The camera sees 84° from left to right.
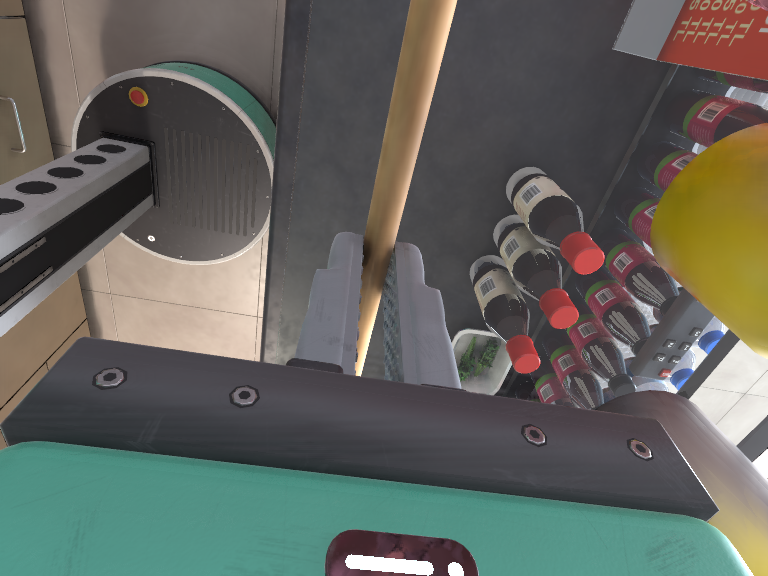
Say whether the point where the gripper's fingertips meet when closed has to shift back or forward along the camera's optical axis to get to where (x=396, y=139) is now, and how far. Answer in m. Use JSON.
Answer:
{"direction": "back", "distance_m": 0.033}

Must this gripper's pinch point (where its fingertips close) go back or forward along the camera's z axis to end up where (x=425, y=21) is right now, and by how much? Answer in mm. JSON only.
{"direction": "back", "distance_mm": 50}

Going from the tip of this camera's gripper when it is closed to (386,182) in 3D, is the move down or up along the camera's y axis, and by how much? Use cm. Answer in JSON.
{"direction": "up", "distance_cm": 2.4}

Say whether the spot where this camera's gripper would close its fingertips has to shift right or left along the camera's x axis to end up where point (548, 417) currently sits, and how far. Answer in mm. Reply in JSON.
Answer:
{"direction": "right", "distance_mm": 35}

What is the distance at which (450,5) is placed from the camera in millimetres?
114

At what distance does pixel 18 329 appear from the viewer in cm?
135.2

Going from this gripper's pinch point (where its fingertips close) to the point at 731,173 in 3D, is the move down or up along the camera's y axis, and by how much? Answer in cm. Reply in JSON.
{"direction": "up", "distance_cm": 2.4}

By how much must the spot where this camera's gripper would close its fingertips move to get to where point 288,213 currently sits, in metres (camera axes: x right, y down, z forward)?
(-0.139, -0.101, 0.476)

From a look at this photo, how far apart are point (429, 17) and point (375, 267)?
0.257 feet

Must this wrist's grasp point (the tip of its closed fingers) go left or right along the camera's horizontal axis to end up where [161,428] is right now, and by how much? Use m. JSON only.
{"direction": "left", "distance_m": 0.028}

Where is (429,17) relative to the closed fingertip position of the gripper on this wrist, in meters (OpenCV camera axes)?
(0.016, -0.061, -0.051)

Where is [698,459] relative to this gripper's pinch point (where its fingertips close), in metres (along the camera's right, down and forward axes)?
(0.132, 0.080, 0.010)

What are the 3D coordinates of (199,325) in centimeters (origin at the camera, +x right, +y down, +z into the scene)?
(-80.5, 16.4, 187.0)

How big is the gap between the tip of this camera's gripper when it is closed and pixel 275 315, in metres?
0.61

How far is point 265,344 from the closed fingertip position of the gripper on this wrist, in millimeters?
659

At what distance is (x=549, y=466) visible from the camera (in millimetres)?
71

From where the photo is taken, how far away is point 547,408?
0.08 m

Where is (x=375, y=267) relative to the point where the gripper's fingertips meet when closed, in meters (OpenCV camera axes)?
(0.001, 0.003, -0.009)
